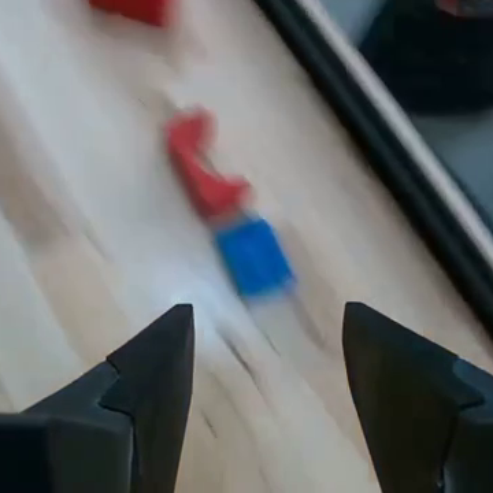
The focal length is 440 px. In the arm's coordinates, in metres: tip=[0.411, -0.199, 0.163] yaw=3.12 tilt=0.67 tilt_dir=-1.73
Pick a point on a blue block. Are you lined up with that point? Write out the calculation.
Blue block: pixel (247, 241)
Going straight down, the gripper lands at: (210, 360)
Gap right in the image ~ 0.020 m
Gap up in the image ~ 0.067 m
Image right, in the arm's axes = (cos(yaw), sin(yaw)) = (cos(3.12), sin(3.12)) = (-1.000, 0.022)
Image up, in the arm's axes = (-sin(yaw), cos(yaw)) = (-0.022, -1.000)
Move = gap right * image right + gap up * image up = 0.020 * (-1.000, 0.022) + 0.067 * (-0.022, -1.000) = (-0.021, -0.067) m
Target = tip + move = (0.411, -0.199) + (-0.021, -0.067) = (0.390, -0.266) m
Length of the move = sqrt((-0.021)**2 + (-0.067)**2) = 0.070 m
Lined up (within 0.02 m)? 0.070 >= 0.02, so no
